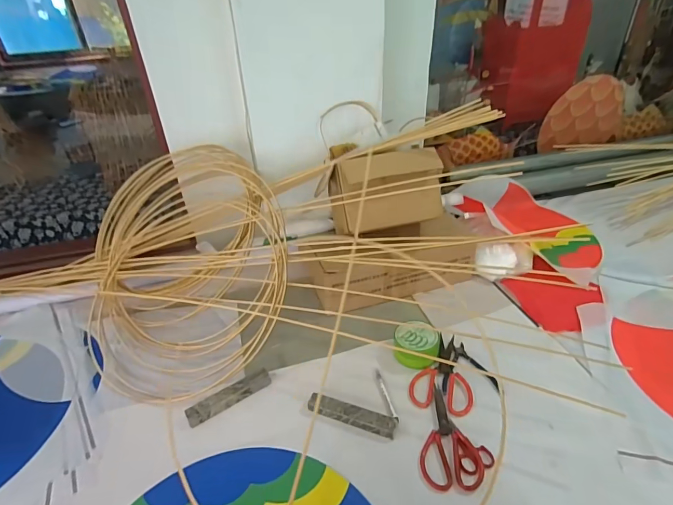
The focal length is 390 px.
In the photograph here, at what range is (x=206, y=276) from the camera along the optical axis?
0.989m

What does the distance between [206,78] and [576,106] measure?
1722 mm

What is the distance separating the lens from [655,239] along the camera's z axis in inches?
51.41

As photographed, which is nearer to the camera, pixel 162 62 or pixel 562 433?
pixel 562 433

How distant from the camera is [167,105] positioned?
48.96 inches

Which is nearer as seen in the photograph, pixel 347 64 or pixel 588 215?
pixel 347 64

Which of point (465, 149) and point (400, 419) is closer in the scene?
point (400, 419)

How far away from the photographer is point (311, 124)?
1173 millimetres

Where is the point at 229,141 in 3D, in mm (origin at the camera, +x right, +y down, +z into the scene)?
(-358, -371, 1307)

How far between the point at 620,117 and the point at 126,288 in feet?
7.786

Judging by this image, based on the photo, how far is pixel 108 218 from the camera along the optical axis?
1157 mm

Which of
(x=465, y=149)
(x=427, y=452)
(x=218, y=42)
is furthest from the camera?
(x=465, y=149)

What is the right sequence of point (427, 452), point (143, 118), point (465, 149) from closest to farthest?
point (427, 452) < point (143, 118) < point (465, 149)

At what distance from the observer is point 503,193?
4.743 ft

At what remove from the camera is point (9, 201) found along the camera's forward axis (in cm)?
181.1

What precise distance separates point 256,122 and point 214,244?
0.396m

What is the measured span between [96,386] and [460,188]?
1278 millimetres

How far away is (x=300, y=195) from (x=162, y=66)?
1.843ft

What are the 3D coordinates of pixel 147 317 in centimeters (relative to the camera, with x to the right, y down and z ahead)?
(-49.9, 17.2, 103.0)

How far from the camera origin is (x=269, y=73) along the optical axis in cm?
109.6

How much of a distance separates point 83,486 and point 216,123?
1.023 meters

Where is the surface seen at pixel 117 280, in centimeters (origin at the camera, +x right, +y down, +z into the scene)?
(-59.0, 7.5, 105.4)

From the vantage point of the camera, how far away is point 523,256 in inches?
44.08
